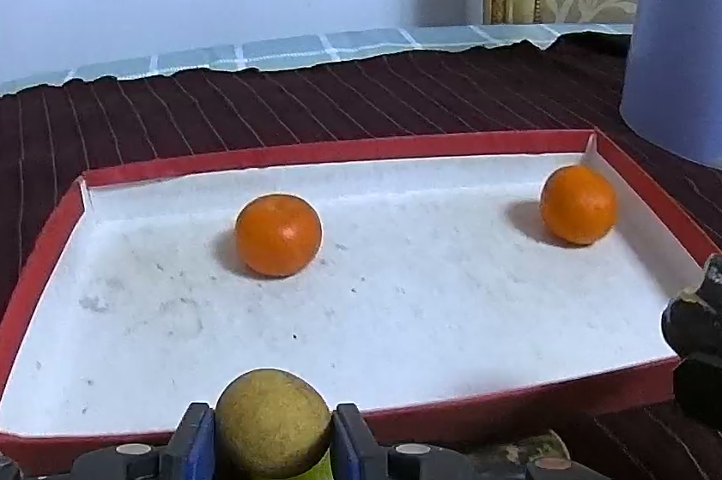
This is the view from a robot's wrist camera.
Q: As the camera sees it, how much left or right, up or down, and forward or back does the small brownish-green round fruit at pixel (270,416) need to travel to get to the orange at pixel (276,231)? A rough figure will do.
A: Right by 2 millimetres; up by 49 millimetres; forward by 166 millimetres.
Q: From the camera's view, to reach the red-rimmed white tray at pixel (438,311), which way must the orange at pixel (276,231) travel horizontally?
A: Right.
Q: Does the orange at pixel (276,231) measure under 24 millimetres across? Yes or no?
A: No.
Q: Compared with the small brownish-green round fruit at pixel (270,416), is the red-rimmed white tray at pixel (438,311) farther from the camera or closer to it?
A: Farther.
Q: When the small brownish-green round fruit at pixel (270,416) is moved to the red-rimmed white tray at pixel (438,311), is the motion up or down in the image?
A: Up.
